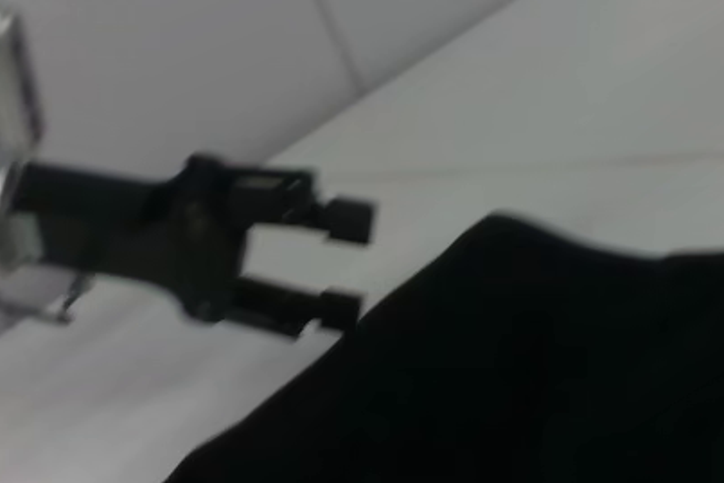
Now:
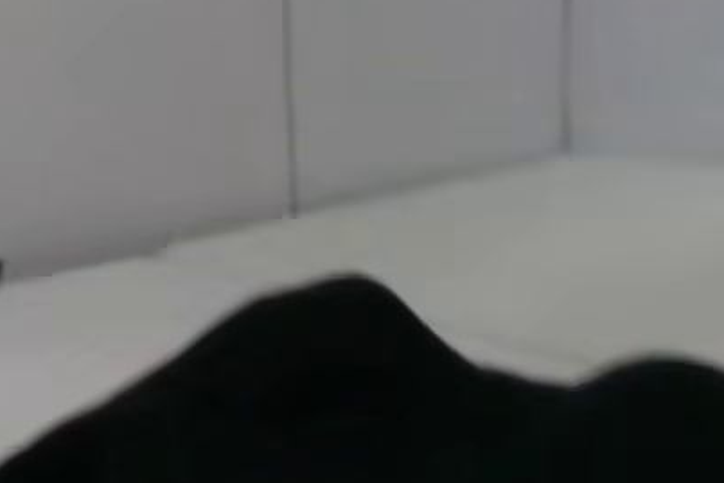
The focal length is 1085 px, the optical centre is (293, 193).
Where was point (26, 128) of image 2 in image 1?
[82, 109]
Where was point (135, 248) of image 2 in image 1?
hidden
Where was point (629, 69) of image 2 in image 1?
out of view
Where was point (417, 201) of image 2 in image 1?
[479, 38]
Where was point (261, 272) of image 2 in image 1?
[343, 166]
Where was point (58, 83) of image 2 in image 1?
[95, 56]
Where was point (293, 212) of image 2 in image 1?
[362, 94]
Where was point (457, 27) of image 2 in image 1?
out of view
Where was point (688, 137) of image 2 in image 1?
out of view
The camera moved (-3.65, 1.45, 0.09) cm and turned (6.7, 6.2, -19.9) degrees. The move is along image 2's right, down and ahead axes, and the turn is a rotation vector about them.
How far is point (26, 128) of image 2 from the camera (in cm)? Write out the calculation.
Same point in image 1: (82, 109)
Lens distortion: small
Corrected for the turn = (82, 109) rotated by (-6.7, -6.2, 19.9) degrees = (-18, 144)
Disparity in x = -18 - 26 = -44 px
Pixels from centre = -18 - 293 = -311 px
Depth = (focal length * move right - pixels from centre * move ahead) / disparity = (1085 * (-3.65) - (-311) * 0.09) / (-44) = (-3960.25 - (-27.99)) / (-44) = -3932.26 / (-44) = 89.4 cm
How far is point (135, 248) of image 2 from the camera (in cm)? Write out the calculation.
Same point in image 1: hidden, so can't triangulate
Estimated depth: about 95.5 cm
